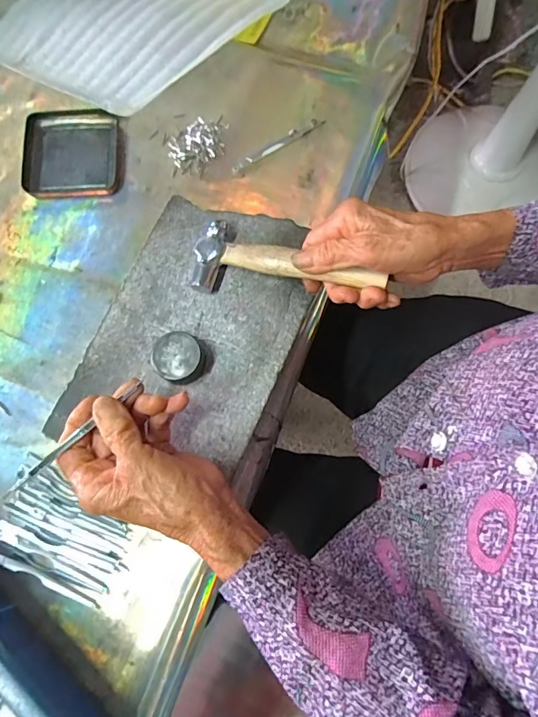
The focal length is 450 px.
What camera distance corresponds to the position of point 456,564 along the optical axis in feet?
0.851

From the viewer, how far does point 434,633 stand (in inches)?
13.18

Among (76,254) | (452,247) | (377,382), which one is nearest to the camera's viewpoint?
(452,247)

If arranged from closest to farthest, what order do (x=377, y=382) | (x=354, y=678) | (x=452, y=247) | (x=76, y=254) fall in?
(x=354, y=678) < (x=452, y=247) < (x=76, y=254) < (x=377, y=382)

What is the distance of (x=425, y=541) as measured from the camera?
0.309 m

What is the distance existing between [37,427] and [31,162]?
0.956 ft

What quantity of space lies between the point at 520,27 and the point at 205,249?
1304mm

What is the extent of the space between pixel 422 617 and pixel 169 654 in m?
0.203

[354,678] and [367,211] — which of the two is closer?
[354,678]

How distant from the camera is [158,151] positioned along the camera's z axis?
48.7 centimetres

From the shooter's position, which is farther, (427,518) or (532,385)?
(427,518)

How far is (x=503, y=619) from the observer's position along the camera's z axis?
0.223 meters

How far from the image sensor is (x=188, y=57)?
0.465 meters

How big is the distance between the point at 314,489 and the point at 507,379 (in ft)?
1.000

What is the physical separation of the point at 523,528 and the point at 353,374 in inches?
12.15

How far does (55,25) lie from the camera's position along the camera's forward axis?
53.2 cm

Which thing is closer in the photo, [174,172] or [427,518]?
[427,518]

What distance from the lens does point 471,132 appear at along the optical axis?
1.053 m

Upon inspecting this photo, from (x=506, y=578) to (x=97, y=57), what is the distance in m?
0.601

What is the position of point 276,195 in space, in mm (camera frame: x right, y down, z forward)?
(7, -169, 461)

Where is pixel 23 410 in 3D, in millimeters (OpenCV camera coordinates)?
(-230, 48, 416)

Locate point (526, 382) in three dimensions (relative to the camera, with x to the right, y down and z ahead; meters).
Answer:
(0.151, 0.014, 0.260)

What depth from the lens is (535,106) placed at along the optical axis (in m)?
0.849
